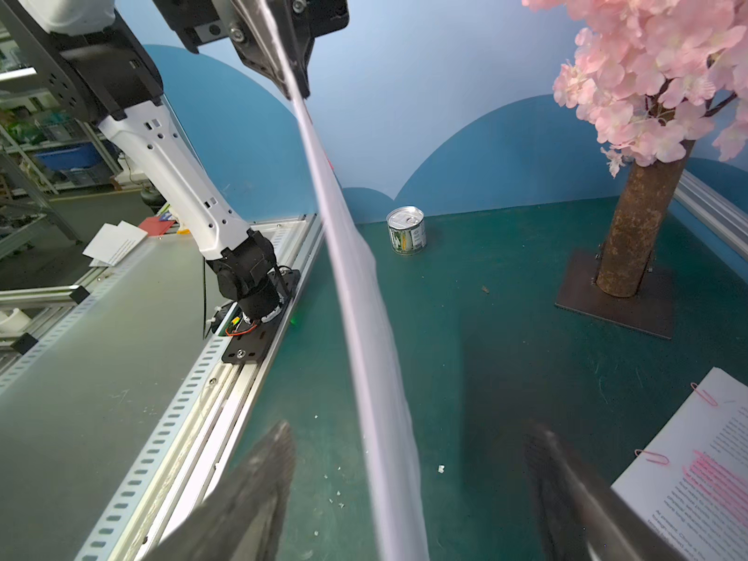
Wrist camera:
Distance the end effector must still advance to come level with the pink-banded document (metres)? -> 0.130 m
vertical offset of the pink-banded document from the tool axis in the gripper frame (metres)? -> down: 0.229 m
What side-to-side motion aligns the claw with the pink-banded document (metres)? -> right: 0.332 m
